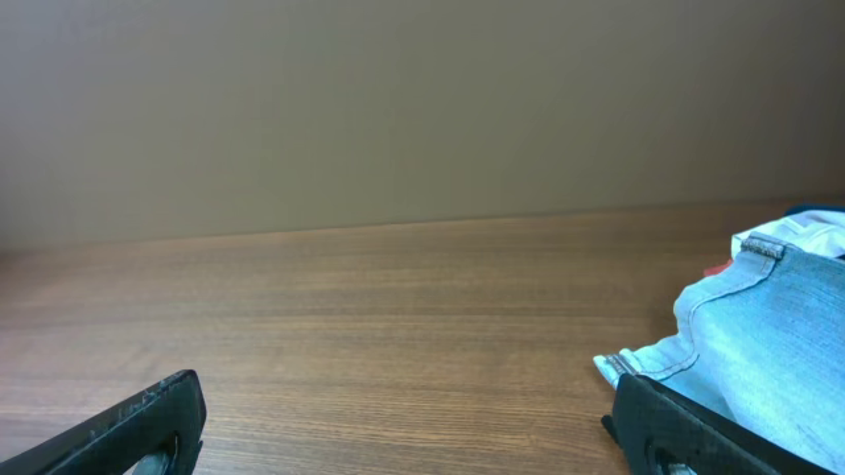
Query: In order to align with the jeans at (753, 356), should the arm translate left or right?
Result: Right
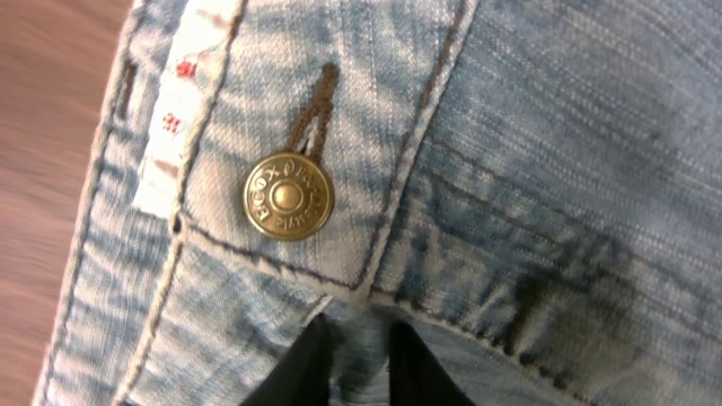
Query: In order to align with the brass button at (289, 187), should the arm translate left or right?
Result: Left
